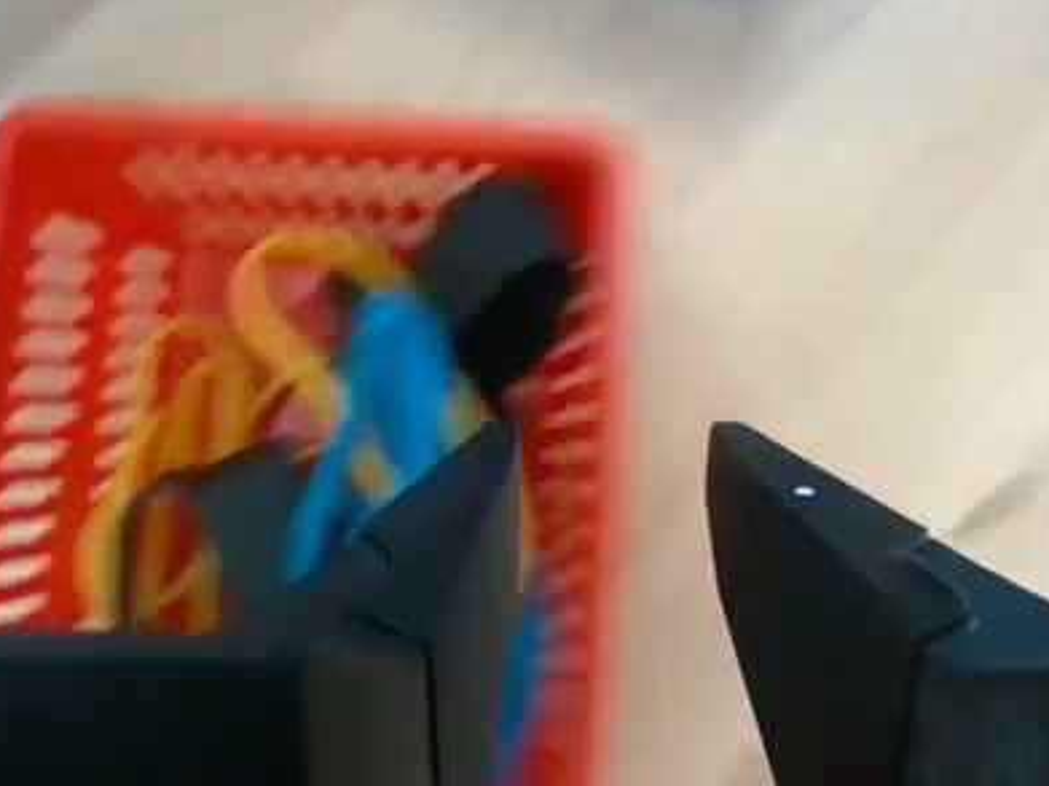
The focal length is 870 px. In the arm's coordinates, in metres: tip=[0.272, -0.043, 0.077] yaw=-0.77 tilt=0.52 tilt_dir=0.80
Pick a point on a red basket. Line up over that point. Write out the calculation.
Red basket: at (41, 358)
Where the gripper would land: (594, 463)
Gap right in the image ~ -0.102 m
Gap up in the image ~ 0.019 m
Image right, in the arm's axes = (cos(yaw), sin(yaw)) = (cos(-0.77), sin(-0.77)) = (0.718, -0.696)
Image up, in the arm's axes = (-sin(yaw), cos(yaw)) = (0.696, 0.718)
Move = gap right * image right + gap up * image up = -0.102 * (0.718, -0.696) + 0.019 * (0.696, 0.718) = (-0.060, 0.085) m
Goal = tip + move = (0.272, -0.043) + (-0.060, 0.085) = (0.212, 0.042) m
Distance to move = sqrt((-0.060)**2 + 0.085**2) = 0.104 m
Already lined up (within 0.02 m)? 0.104 >= 0.02, so no
